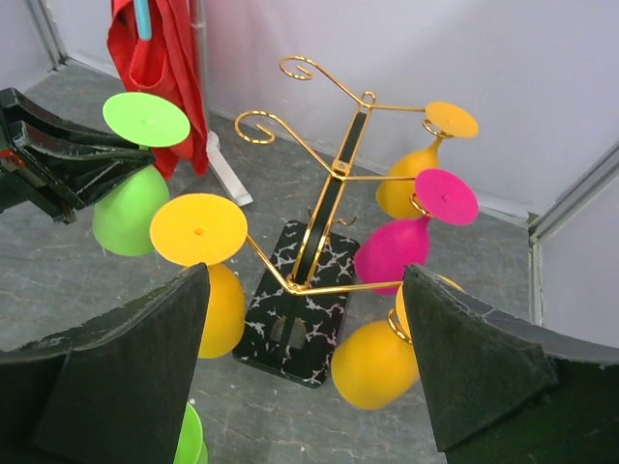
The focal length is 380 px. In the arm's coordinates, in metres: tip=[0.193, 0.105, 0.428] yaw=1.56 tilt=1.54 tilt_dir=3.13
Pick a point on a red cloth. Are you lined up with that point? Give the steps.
Red cloth: at (156, 67)
Where the gripper would land if lowered vertically: (260, 443)
Error right in the image ≈ -0.165 m
Error up in the image ≈ 0.352 m
Image right, in the arm's axes = (cos(yaw), sin(yaw)) = (cos(1.56), sin(1.56)) = (0.011, 1.000)
Image up, in the arm's axes = (-sin(yaw), cos(yaw)) = (-1.000, 0.011)
Move = error right · image right + error up · image up = -0.165 · (0.011, 1.000) + 0.352 · (-1.000, 0.011) = (-0.354, -0.161) m
Goal = tip + move = (0.193, 0.105) + (-0.354, -0.161) = (-0.161, -0.056) m
Length of the move = √((-0.354)² + (-0.161)²) = 0.389 m
Lined up (within 0.02 m)? 0.389 ≥ 0.02, so no
